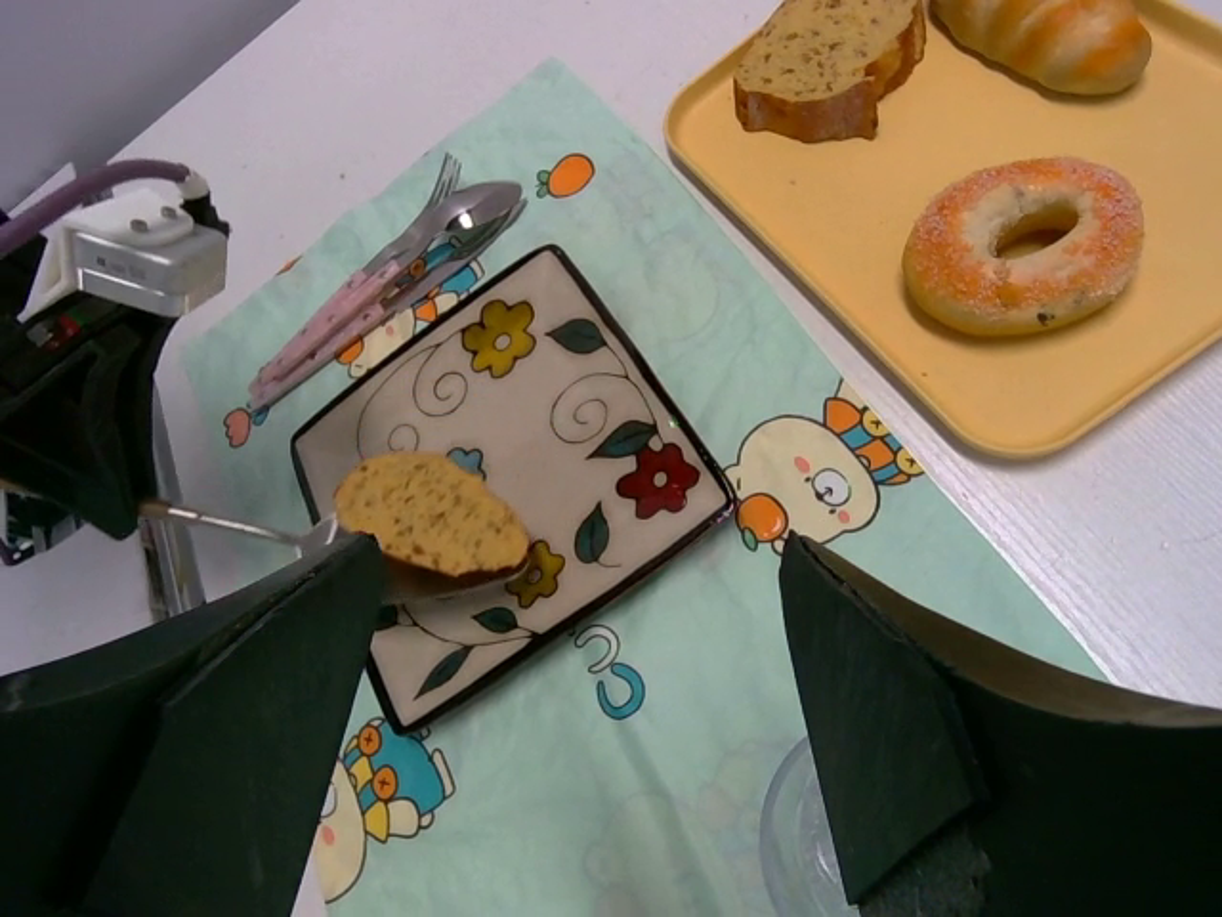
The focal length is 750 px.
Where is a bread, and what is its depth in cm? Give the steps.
Pixel: (812, 77)
Endpoints: (736, 71), (911, 71)
Size in pixels = 911 - 736 = 175 px
Actual size ≈ 9.7 cm
Depth = focal length × actual size / size in pixels = 750 × 9.7 / 175 = 41.6 cm
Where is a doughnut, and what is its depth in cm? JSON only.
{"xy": [978, 287], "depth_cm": 32.7}
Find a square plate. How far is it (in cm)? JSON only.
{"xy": [527, 386], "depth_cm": 42.9}
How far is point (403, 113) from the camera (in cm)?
57.4
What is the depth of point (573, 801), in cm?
34.8
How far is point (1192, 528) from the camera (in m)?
0.296
